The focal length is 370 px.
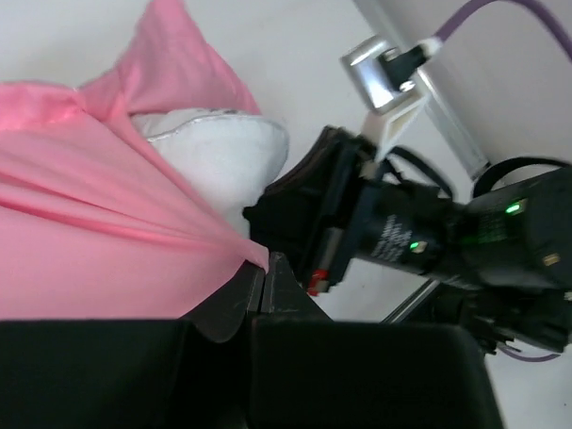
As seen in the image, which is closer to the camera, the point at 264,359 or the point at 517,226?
the point at 264,359

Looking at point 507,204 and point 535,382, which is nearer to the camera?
point 507,204

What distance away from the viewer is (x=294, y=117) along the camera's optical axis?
57.2 cm

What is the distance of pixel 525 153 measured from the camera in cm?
64.0

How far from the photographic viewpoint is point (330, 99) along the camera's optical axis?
594 mm

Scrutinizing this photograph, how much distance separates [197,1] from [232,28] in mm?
64

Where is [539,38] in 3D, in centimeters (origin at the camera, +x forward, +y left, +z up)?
(52.5, -36.0, 25.0)

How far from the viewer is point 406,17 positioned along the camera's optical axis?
0.659 meters

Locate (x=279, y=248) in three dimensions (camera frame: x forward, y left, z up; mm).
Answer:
(243, 4, -22)

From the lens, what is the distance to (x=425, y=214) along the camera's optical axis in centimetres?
23.2

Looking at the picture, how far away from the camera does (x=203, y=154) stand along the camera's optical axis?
0.808 ft

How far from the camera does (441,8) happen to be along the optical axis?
61.0cm

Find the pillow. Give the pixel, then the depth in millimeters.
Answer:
(220, 156), 246 millimeters

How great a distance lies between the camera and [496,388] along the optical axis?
60.1 centimetres

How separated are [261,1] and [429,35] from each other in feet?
0.991

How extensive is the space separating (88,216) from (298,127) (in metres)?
0.380

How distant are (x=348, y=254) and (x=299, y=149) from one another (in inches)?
14.32

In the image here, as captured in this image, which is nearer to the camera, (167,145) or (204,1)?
(167,145)
